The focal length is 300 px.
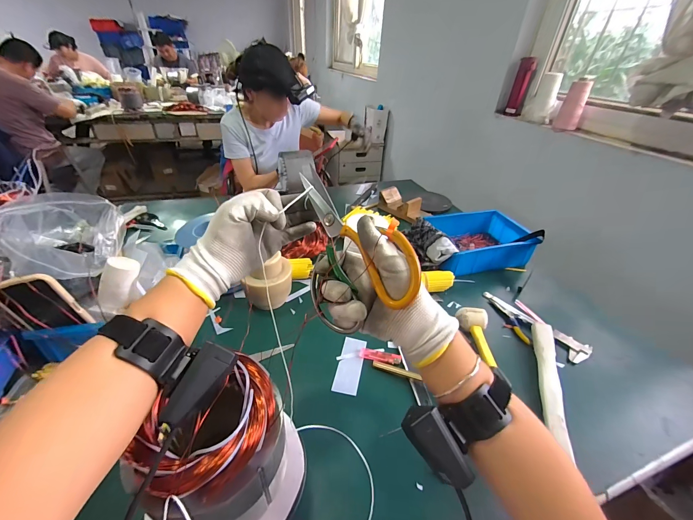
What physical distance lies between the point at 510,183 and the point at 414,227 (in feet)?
3.79

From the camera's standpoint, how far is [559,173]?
4.620ft

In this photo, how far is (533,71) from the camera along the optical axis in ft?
4.36

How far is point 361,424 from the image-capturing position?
478 millimetres

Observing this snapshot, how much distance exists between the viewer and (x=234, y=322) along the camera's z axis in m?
0.62

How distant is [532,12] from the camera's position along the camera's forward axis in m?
1.26

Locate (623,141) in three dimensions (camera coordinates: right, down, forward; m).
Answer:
(0.977, -0.418, 1.044)

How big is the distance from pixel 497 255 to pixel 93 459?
864 millimetres

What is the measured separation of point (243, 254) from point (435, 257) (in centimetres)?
55.9

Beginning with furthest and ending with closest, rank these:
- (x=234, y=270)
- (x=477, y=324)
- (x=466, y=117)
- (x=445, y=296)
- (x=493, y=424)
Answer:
(x=466, y=117), (x=445, y=296), (x=477, y=324), (x=234, y=270), (x=493, y=424)

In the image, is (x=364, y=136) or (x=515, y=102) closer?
(x=364, y=136)

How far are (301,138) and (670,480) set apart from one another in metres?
1.95

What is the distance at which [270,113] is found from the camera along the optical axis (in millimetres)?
1161

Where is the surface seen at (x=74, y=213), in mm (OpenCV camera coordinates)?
(-542, -93, 589)

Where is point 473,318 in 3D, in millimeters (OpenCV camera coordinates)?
(262, 120, 611)

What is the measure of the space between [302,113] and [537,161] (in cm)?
118.8

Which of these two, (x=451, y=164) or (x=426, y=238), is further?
(x=451, y=164)

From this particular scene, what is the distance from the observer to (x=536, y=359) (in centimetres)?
58.1

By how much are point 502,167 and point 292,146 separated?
1221mm

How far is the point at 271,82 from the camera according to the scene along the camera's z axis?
107.6 cm

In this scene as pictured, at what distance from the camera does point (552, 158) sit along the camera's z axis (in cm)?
141.1

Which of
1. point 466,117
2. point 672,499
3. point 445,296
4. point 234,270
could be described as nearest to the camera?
point 234,270

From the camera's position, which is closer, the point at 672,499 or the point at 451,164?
the point at 672,499
